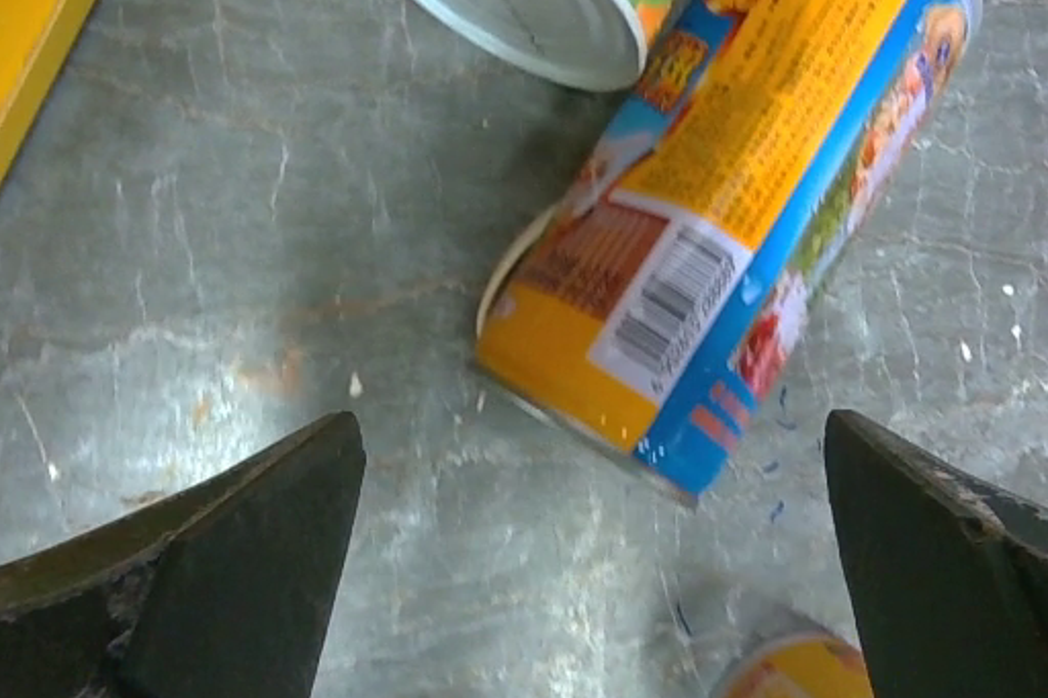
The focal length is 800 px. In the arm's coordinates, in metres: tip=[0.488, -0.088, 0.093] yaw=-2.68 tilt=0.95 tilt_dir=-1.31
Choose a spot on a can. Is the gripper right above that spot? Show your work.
Can: pixel (651, 318)
Going straight down, the gripper lands at: (575, 425)
Offset right in the image ~ 0.016 m
Offset up in the image ~ 0.021 m
Image right, in the arm's axes = (cos(yaw), sin(yaw)) = (cos(-2.68), sin(-2.68)) = (-0.895, -0.445)
Image up, in the arm's axes = (-sin(yaw), cos(yaw)) = (0.445, -0.895)
Move = offset right * image right + offset up * image up = 0.016 * (-0.895, -0.445) + 0.021 * (0.445, -0.895) = (-0.005, -0.026) m
New position = tip + move = (0.488, -0.088) + (-0.005, -0.026) = (0.483, -0.114) m
Distance to move = sqrt((-0.005)**2 + (-0.026)**2) = 0.026 m
Lined up (within 0.02 m)? 0.026 >= 0.02, so no
